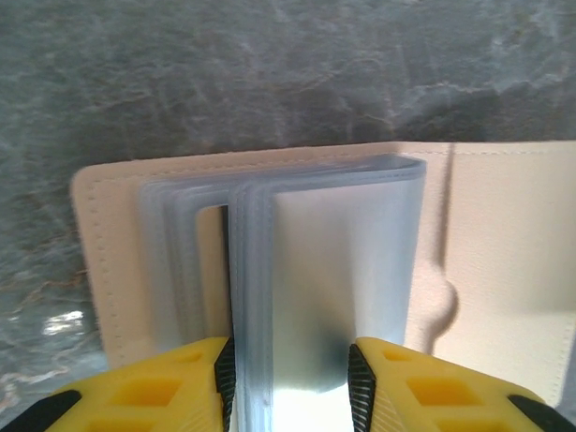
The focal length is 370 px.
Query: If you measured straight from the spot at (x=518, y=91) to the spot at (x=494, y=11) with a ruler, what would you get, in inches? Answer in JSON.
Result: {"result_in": 1.1}
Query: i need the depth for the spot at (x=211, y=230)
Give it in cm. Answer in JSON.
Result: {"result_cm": 9.4}
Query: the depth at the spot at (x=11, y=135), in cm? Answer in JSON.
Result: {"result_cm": 7.6}
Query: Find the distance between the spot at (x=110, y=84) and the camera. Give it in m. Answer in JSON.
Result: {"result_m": 0.080}
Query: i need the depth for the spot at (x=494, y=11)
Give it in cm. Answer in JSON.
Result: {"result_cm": 11.2}
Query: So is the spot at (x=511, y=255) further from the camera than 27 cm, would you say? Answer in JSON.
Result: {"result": false}
